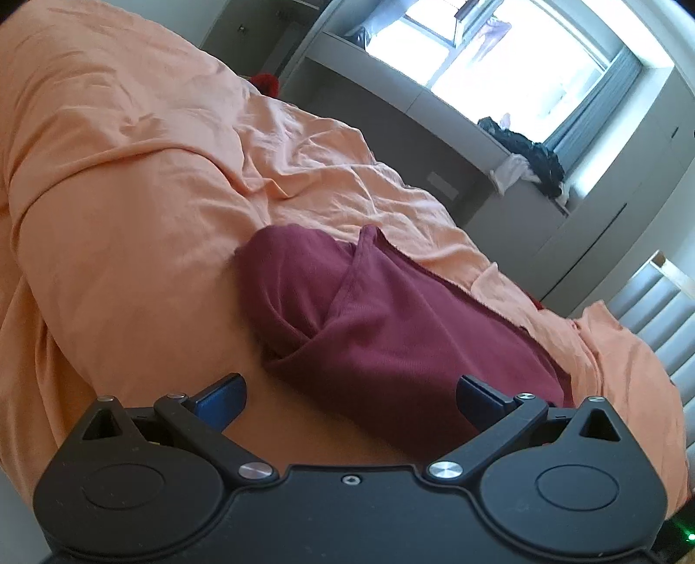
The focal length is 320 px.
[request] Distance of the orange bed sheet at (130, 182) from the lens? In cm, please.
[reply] 15.3 centimetres
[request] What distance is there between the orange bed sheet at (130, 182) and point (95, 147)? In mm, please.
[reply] 49 millimetres
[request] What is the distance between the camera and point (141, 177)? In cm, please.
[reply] 15.8 centimetres
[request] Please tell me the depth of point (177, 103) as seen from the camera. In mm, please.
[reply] 321 millimetres
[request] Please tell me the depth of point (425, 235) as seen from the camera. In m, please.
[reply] 0.513 metres
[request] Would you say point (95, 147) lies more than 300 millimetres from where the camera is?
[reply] no
